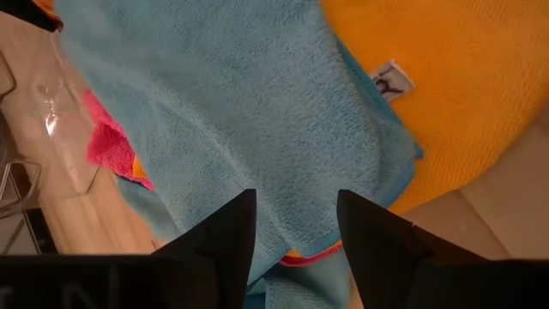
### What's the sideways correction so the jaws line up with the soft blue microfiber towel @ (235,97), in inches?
1.4 left

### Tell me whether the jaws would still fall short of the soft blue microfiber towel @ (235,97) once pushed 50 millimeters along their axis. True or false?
True

